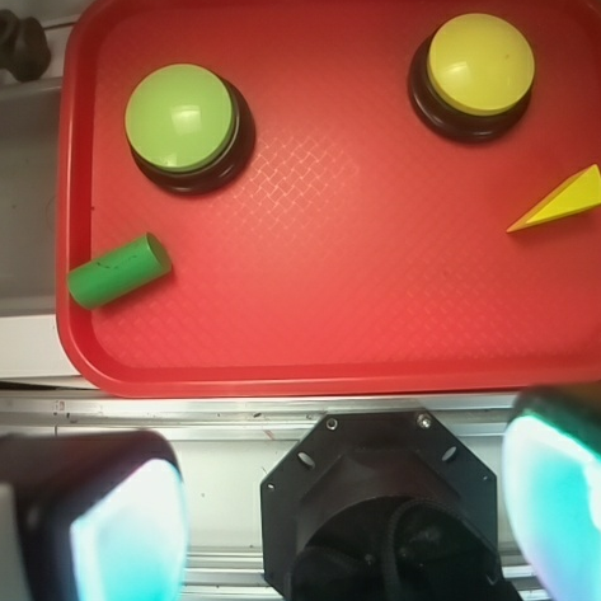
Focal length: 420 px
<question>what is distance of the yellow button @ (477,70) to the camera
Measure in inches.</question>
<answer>10.3 in from the camera.</answer>
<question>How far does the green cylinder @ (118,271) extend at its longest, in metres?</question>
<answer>0.064 m or so.</answer>
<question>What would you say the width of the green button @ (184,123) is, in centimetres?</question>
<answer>About 7.5 cm, judging by the image.</answer>
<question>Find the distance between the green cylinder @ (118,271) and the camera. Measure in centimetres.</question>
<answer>26.2 cm, roughly.</answer>
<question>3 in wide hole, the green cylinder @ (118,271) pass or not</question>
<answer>yes</answer>
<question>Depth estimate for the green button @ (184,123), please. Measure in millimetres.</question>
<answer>Roughly 263 mm.</answer>
